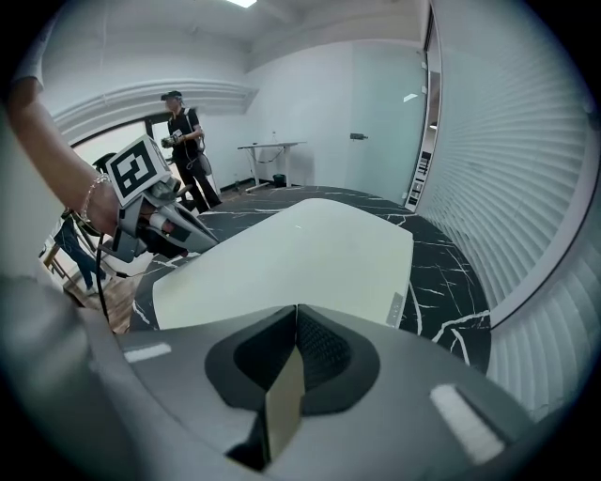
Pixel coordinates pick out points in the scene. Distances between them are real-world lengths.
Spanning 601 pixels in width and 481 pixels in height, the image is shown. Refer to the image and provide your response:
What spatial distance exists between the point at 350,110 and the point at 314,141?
748 millimetres

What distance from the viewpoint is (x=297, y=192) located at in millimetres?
572

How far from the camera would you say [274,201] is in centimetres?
49.5

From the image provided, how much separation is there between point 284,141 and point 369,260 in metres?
2.901

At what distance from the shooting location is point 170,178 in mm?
174

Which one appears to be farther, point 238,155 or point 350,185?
point 238,155

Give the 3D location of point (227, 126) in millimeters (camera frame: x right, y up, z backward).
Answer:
(-1496, 2359, -2408)

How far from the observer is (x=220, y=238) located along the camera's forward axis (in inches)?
12.68

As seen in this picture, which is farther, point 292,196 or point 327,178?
point 327,178

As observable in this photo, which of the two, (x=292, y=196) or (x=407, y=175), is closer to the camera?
(x=292, y=196)

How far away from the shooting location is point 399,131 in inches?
51.01

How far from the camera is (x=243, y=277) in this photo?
143 mm

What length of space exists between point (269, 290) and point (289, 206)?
35.6cm

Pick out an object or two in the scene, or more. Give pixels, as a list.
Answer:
- lid (301,259)
- desk (273,147)
- person (185,141)

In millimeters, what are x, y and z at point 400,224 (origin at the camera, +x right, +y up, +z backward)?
(295, 34, -357)

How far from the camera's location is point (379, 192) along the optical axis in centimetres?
184.4

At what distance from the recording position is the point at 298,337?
0.084 meters

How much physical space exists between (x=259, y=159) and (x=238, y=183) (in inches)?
30.19
